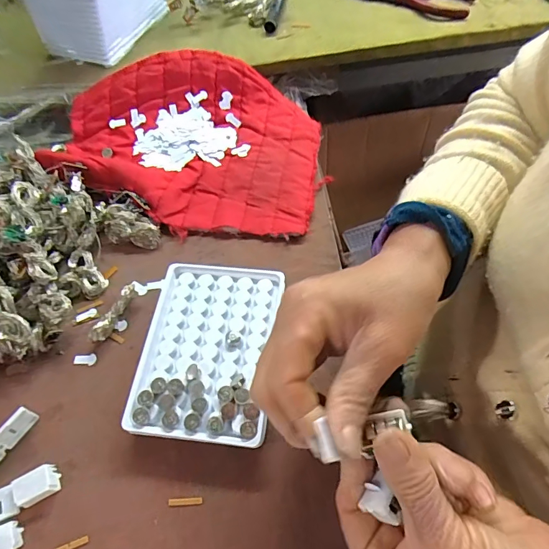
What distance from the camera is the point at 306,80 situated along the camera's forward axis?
0.498 metres

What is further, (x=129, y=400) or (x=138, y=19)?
(x=138, y=19)

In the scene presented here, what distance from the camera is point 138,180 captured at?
15.77 inches

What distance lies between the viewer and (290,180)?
16.10 inches

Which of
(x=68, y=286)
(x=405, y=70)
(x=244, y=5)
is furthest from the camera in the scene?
(x=405, y=70)

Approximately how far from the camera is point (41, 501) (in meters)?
0.282

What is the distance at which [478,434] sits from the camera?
29.3 cm

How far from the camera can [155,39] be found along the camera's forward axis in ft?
1.675

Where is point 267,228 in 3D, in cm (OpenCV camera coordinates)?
(-0.6, -4.2, 38.0)

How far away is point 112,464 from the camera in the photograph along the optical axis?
29.2 cm

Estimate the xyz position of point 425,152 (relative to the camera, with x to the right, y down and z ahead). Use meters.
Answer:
(0.296, -0.240, 0.831)

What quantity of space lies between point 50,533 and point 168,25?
1.742ft

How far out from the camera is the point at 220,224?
0.386m

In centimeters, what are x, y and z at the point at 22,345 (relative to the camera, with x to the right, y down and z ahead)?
(-19.3, 5.4, 32.5)

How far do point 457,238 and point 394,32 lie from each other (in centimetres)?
32.5

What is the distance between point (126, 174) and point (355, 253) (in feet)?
2.385

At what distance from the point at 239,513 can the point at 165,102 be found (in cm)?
39.7

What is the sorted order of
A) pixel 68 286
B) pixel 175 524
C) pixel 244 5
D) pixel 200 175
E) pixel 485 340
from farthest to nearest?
pixel 244 5 > pixel 200 175 > pixel 68 286 > pixel 485 340 > pixel 175 524

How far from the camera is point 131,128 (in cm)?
45.7

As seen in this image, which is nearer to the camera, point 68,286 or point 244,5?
point 68,286

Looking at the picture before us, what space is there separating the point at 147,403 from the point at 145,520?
0.241 feet

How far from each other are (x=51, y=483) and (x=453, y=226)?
0.304 metres

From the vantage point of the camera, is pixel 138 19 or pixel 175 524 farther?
pixel 138 19
